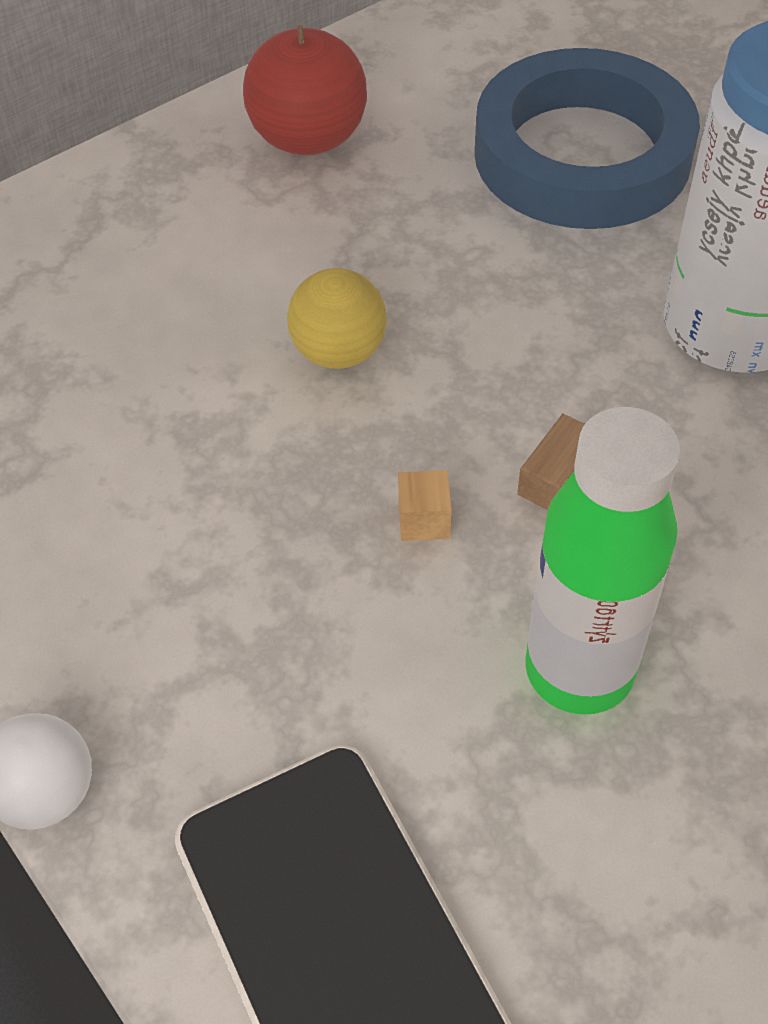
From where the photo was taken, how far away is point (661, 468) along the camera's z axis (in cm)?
38.7

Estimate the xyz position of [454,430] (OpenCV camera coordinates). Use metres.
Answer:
(0.031, -0.035, 0.570)

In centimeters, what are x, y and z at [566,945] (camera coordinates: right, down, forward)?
(6.1, 14.6, 44.1)

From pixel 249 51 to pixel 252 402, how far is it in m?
0.66

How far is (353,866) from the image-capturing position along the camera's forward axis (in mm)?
450

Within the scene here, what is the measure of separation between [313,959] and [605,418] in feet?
0.66

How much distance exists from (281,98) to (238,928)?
0.39 meters

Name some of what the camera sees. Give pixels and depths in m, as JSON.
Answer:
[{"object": "ball", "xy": [336, 318], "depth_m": 0.558}, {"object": "bottle", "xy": [603, 562], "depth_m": 0.410}]

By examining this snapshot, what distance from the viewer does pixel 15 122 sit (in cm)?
103.2

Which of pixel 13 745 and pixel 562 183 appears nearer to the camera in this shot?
pixel 13 745

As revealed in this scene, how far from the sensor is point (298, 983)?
1.403ft

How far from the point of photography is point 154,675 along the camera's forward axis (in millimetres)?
503

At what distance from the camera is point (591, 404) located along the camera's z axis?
577 millimetres

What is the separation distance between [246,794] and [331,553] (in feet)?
0.36

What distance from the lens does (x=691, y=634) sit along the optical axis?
1.673 ft

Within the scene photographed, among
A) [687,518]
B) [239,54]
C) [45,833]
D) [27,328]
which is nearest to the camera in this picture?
[45,833]

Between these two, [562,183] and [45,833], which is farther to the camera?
[562,183]

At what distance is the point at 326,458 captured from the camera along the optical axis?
0.56 meters
